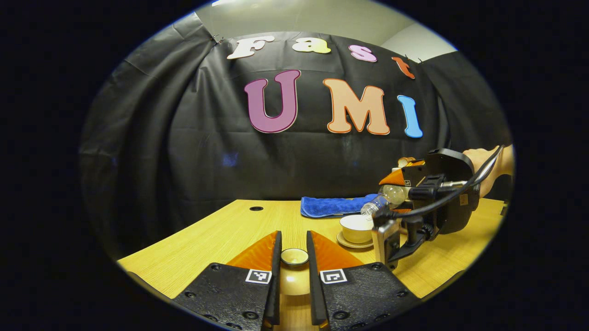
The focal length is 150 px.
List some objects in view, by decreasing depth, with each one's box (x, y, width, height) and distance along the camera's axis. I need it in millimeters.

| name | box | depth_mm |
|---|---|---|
| blue letter I | [398, 95, 25, 43] | 589 |
| purple letter U | [244, 70, 57, 63] | 582 |
| blue towel | [300, 194, 77, 24] | 444 |

